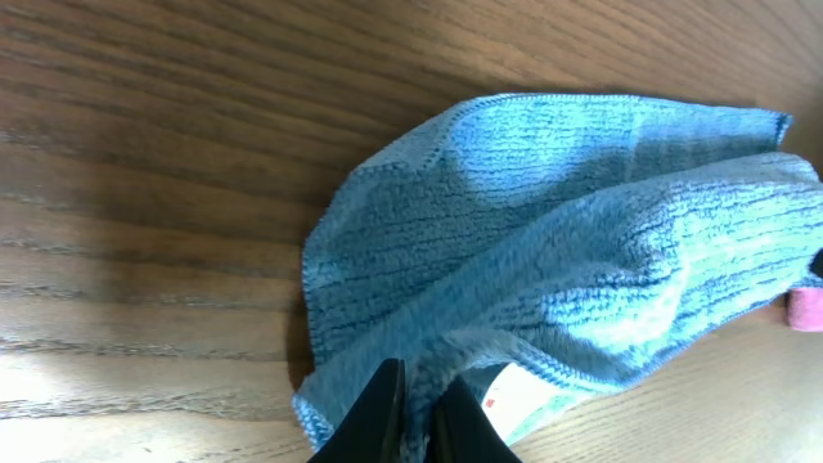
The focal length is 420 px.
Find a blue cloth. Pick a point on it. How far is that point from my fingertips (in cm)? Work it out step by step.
Where the fingertips would meet: pixel (411, 379), depth ≈ 9.5 cm
Blue cloth: pixel (570, 225), depth ≈ 15.3 cm
Forward = object depth - fingertip depth = 15.3 - 9.5 = 5.8 cm
Right of the fingertips ≈ 5.8 cm
Down from the fingertips ≈ -3.6 cm
Distance = √(forward² + right² + down²) = √(5.8² + 5.8² + (-3.6)²) = 9.0 cm
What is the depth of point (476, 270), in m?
0.143
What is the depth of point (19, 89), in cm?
8.6
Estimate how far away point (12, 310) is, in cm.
9.1
